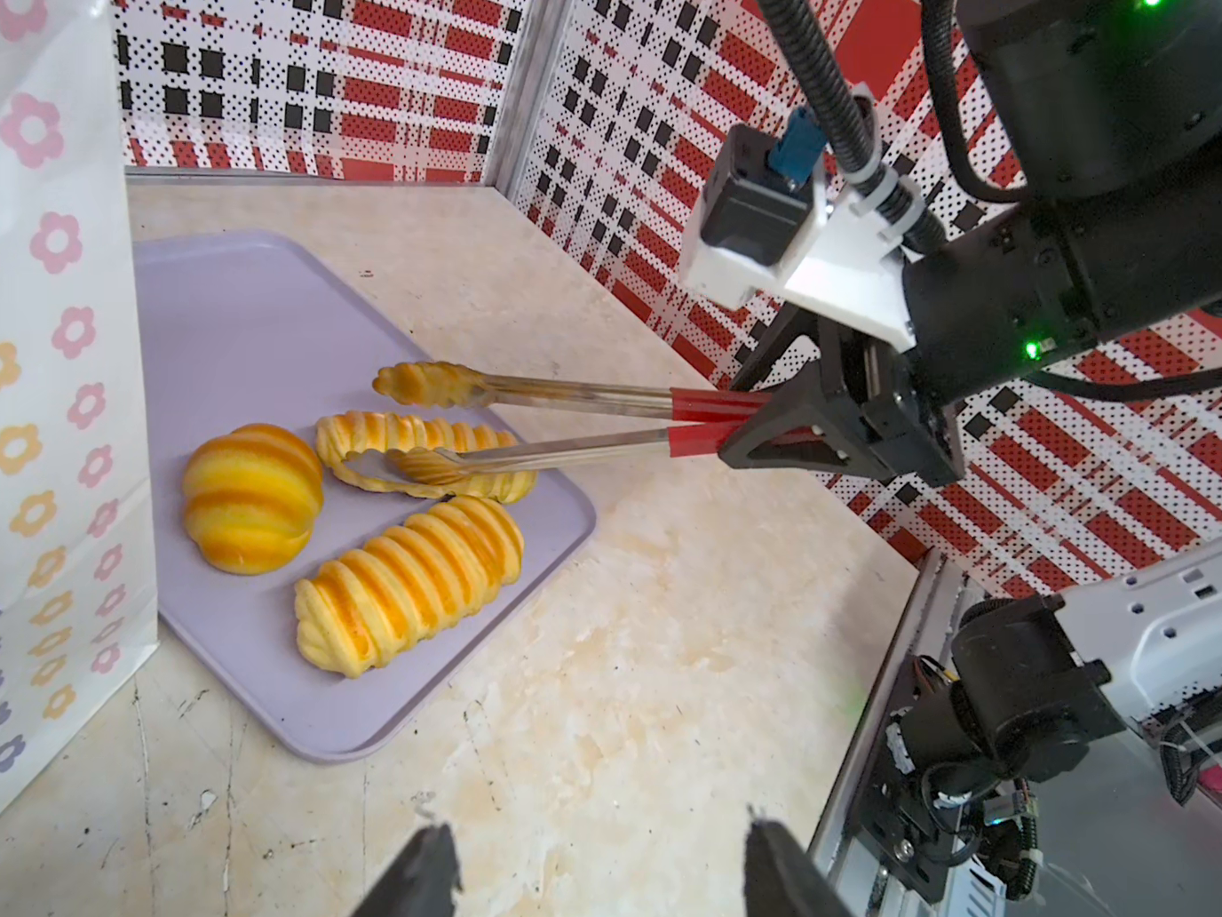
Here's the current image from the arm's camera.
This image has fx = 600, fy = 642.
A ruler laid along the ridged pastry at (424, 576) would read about fourteen centimetres.
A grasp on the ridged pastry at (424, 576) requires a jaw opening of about six centimetres.
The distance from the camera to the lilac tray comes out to forty-four centimetres.
